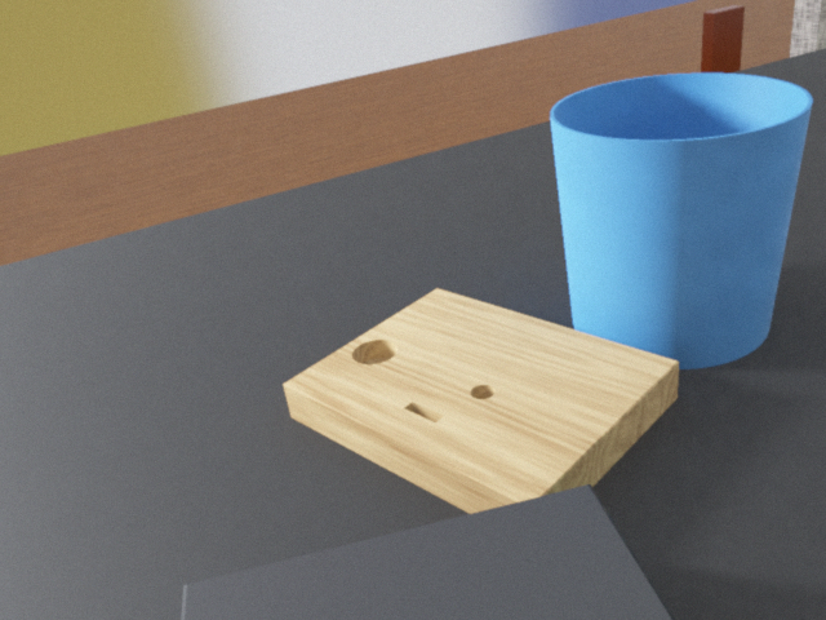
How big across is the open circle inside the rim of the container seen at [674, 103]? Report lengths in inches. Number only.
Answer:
4
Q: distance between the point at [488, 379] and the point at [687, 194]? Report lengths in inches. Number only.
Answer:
4
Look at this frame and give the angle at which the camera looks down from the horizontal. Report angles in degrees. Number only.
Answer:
28
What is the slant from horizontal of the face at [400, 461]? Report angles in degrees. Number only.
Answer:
90
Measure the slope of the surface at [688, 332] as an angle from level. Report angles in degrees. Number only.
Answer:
86
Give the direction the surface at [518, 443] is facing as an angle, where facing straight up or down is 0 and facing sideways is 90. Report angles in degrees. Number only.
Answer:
0
